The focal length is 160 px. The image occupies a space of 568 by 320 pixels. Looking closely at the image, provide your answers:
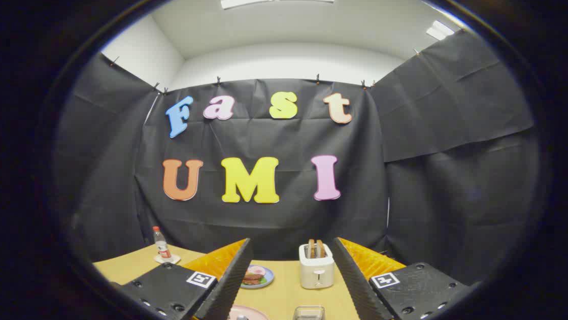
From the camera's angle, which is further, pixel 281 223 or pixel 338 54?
pixel 338 54

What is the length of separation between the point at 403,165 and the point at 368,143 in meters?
0.291

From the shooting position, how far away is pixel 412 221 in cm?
63.2

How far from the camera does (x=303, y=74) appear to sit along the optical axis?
1176 millimetres

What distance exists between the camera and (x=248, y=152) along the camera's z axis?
96.2 cm

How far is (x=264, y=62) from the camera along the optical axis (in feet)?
4.042

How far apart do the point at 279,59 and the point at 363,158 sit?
1.236 meters

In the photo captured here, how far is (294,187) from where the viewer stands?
3.005 ft

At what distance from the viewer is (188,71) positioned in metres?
1.258

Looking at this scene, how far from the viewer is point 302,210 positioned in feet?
2.868

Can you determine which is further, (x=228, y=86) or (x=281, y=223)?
(x=228, y=86)

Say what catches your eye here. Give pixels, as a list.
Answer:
- wooden desk [282, 299]

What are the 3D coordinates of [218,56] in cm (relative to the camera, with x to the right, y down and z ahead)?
(-74.4, -128.3, 129.8)

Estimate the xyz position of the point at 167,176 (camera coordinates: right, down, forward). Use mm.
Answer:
(-786, 109, 879)

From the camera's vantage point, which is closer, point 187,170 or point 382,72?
point 187,170

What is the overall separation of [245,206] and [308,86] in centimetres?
105.0

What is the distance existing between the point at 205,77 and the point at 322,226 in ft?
5.459

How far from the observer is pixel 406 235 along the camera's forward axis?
644mm
